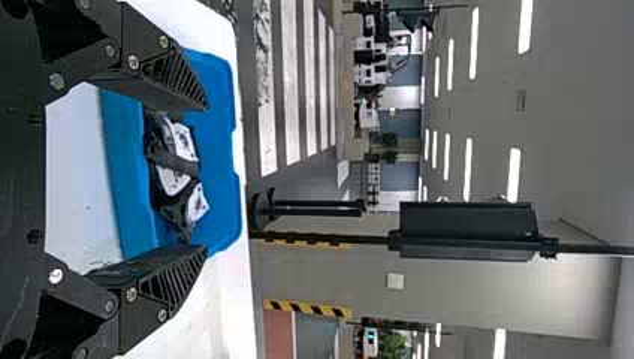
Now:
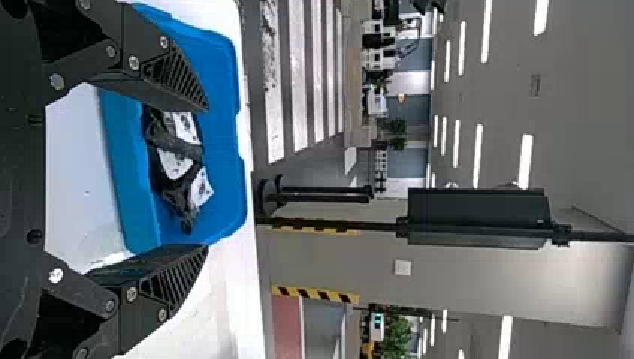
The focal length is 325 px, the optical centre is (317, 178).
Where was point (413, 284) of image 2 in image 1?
[406, 298]
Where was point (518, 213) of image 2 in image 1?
[506, 225]
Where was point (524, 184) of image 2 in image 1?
[512, 198]
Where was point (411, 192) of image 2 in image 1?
[403, 205]
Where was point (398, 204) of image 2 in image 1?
[390, 217]
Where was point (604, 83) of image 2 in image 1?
[586, 99]
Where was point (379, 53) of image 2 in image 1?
[370, 68]
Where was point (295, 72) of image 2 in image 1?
[288, 88]
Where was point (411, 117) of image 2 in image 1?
[403, 131]
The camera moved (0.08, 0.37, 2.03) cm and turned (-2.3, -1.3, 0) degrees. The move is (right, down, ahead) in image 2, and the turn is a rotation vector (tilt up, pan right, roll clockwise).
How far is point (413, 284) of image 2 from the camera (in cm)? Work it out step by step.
In image 1: (406, 298)
Lens distortion: small
Without the rotation = (406, 298) rotated by (2.3, 1.3, 0) degrees = (413, 284)
Parallax in x = 413 − 413 = 0 px, too small to triangulate
Estimated depth ≈ 262.7 cm
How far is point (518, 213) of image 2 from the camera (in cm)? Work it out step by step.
In image 1: (506, 225)
Lens distortion: small
Without the rotation = (506, 225) rotated by (2.3, 1.3, 0) degrees = (515, 212)
Parallax in x = 515 − 518 = -3 px, too small to triangulate
Estimated depth ≈ 169.4 cm
